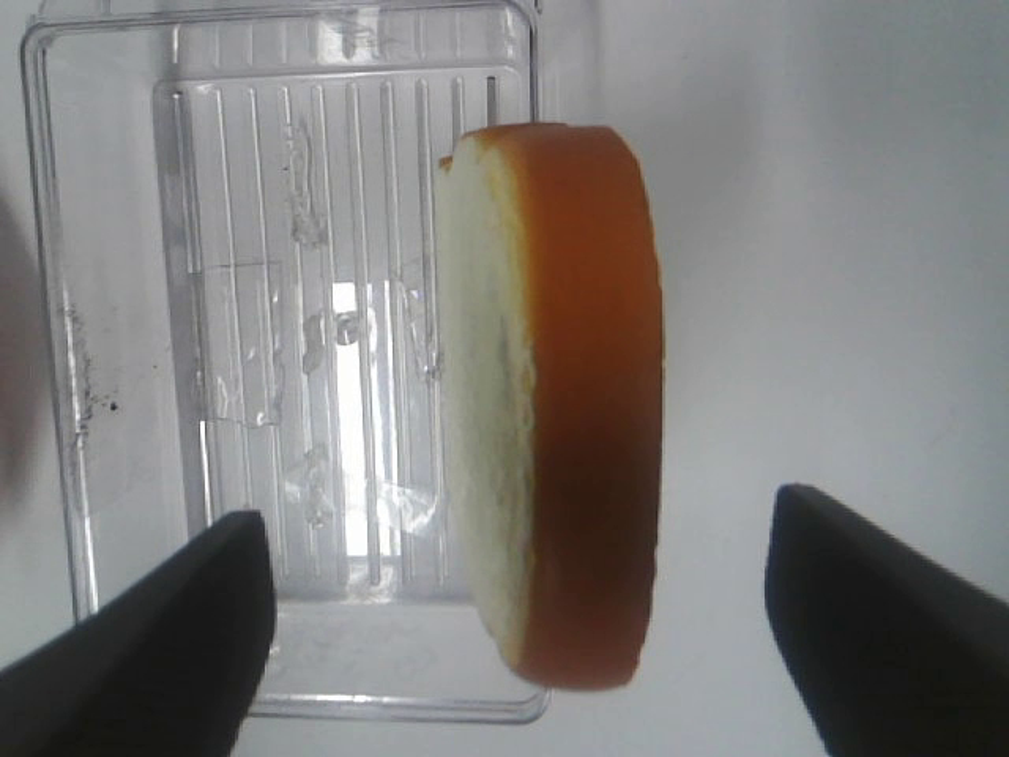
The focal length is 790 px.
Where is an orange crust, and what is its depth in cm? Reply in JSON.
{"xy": [593, 290], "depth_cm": 11.1}
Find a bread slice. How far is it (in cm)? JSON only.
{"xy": [547, 268], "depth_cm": 11.2}
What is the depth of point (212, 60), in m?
0.25
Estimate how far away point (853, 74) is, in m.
0.23
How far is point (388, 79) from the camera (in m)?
0.24
